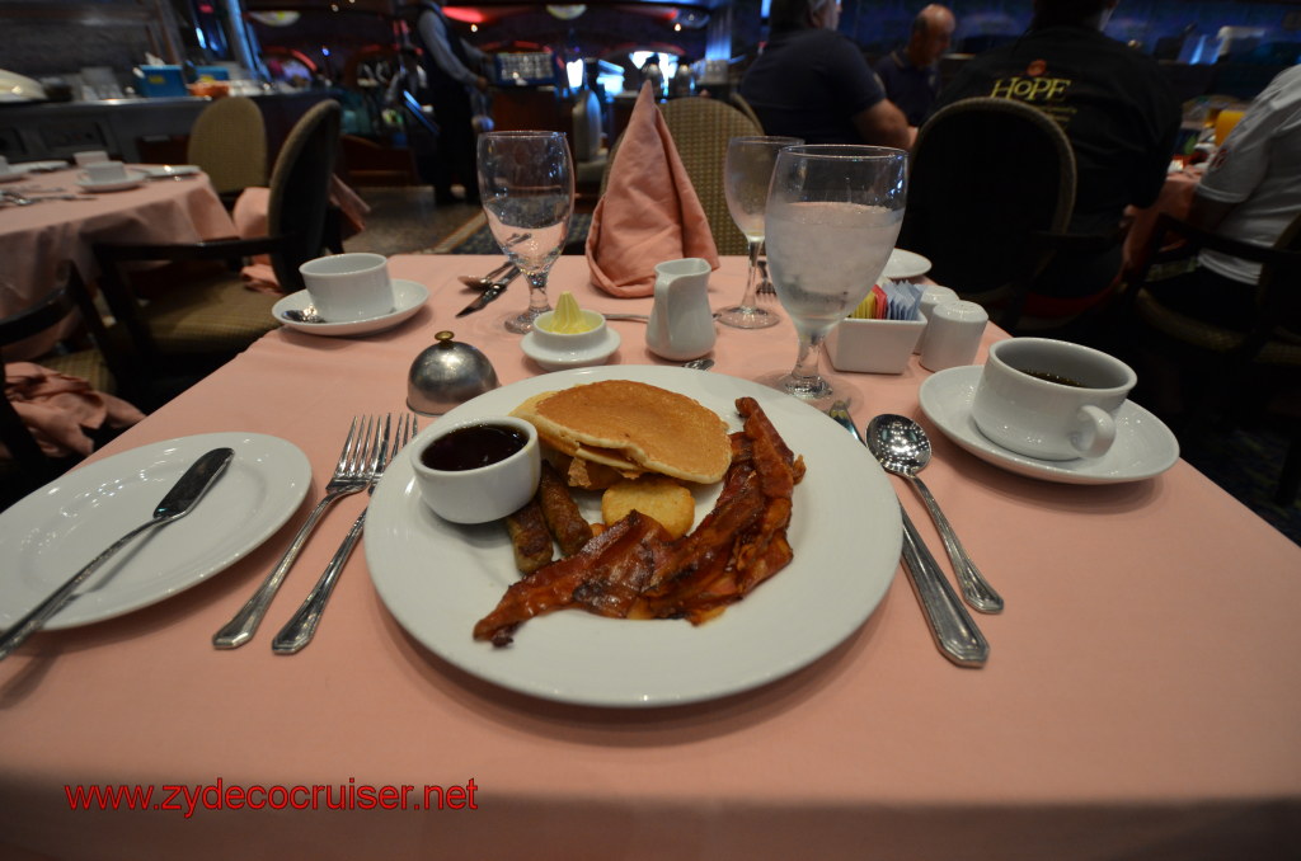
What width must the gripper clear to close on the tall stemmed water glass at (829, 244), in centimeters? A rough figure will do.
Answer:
approx. 9 centimeters
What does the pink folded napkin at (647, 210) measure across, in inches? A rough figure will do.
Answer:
approx. 5 inches
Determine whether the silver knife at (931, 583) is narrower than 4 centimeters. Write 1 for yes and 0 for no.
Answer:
1
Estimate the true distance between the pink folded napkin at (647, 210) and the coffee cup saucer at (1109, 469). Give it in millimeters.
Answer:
approx. 537 millimeters
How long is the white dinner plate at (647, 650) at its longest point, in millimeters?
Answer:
approx. 248 millimeters
